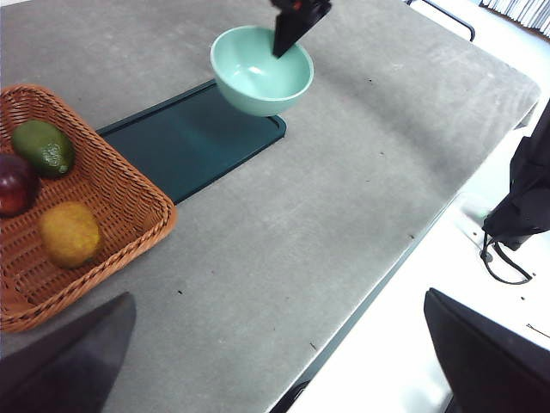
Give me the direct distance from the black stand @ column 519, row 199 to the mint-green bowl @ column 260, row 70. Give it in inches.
15.2
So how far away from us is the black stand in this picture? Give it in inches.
19.5
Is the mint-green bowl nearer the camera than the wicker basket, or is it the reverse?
wicker basket
